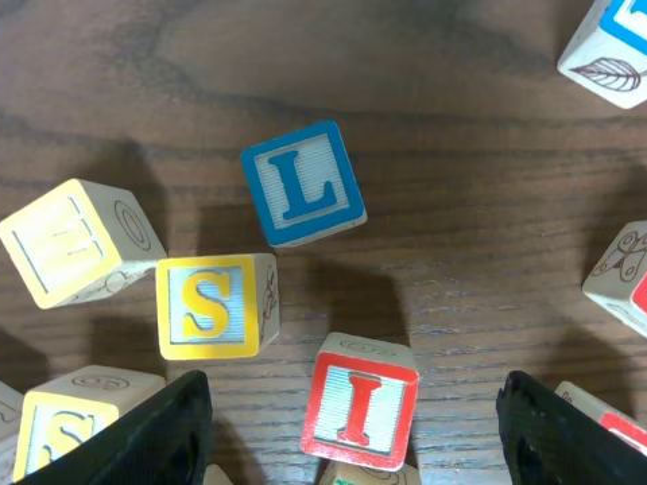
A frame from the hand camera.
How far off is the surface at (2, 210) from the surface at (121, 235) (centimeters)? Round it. Estimated: 7 centimeters.
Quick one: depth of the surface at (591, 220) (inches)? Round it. Approximately 6 inches.
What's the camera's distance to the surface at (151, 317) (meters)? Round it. It's 0.16 meters away.
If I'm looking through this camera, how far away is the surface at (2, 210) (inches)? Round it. About 7 inches from the camera.
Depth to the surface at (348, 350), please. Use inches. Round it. The depth is 5 inches.
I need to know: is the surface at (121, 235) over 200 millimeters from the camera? no
